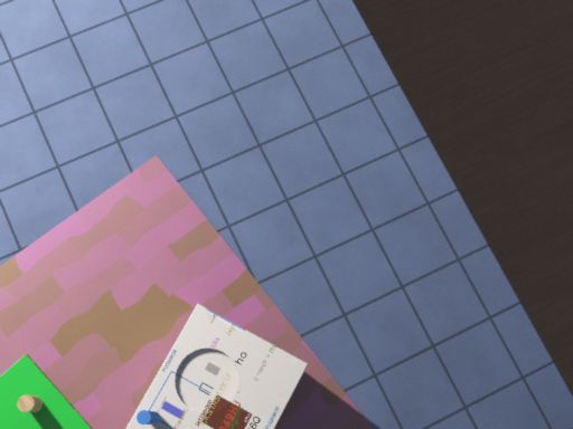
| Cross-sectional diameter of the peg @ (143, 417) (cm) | 1.0 |
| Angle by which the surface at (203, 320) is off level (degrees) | 0 |
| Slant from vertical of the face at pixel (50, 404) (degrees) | 90 |
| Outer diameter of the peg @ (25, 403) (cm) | 1.3 |
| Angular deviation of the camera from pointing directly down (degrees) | 15 |
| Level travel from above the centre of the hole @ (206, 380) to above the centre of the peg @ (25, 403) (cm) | 14.4 |
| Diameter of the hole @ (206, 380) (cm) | 4.9 |
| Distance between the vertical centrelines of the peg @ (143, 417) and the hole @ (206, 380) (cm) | 4.8 |
